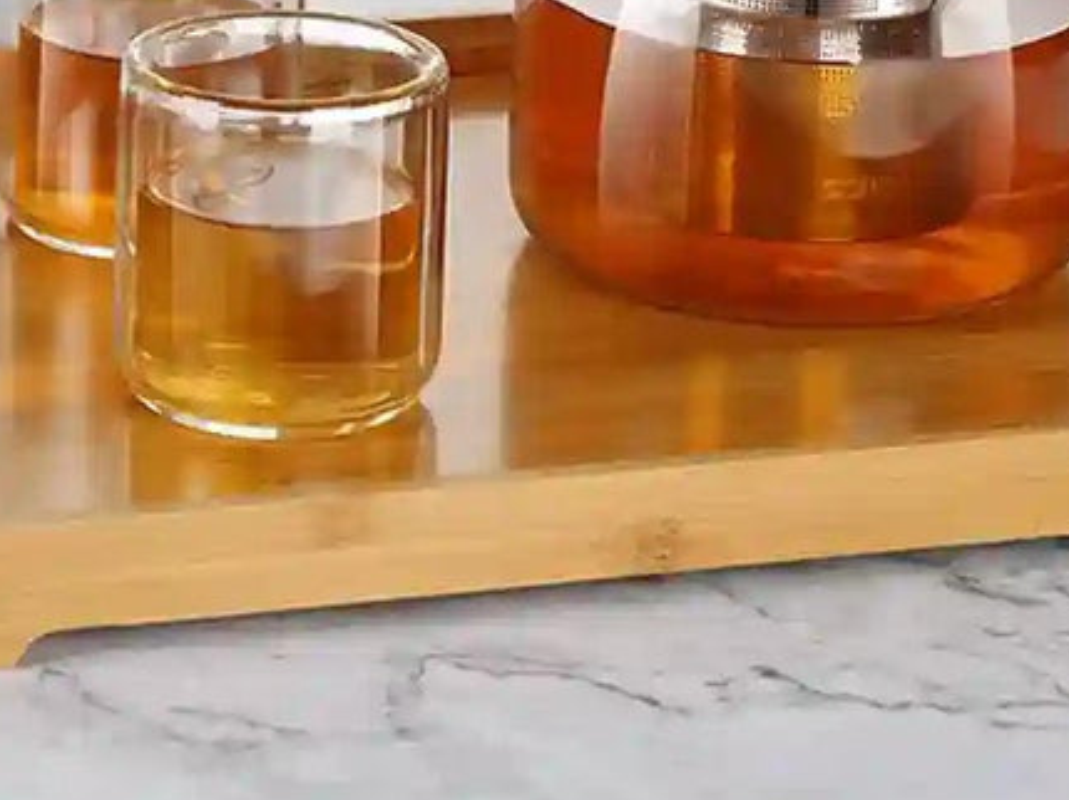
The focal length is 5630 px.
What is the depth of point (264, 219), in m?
1.12
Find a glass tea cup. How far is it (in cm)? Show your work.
Pixel: (282, 222)
Opposite edges: (267, 436), (292, 13)
Apparent size = √((292 − 267)² + (436 − 13)²) = 424 px
Physical size ≈ 8.5 cm
Distance = focal length × physical size / apparent size = 5630 × 8.5 / 424 = 112.9 cm
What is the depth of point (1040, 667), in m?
1.10
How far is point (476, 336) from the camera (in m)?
1.19
